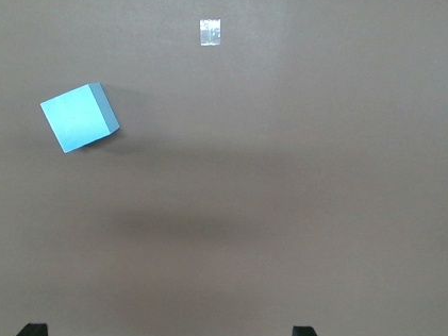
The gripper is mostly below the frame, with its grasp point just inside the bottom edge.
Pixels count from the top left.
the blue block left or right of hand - left
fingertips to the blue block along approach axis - 31.3 cm
